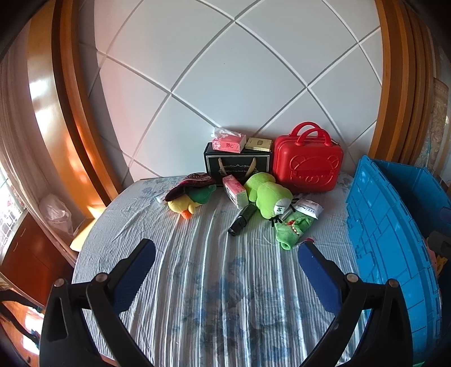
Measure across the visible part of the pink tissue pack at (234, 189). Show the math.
Actual size ~ 14.5 cm
Edges: (225, 176), (246, 205)
Size in the image = sqrt((246 - 225)**2 + (205 - 176)**2) = 36 px
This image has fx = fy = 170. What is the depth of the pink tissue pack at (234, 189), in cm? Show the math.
Depth = focal length * actual size / size in the image = 170 * 14.5 / 36 = 68.5 cm
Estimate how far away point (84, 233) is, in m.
0.849
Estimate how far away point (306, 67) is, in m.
0.545
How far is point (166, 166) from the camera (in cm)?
88.4
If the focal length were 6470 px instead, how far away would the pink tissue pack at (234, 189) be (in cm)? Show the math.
Depth = focal length * actual size / size in the image = 6470 * 14.5 / 36 = 2606.0 cm
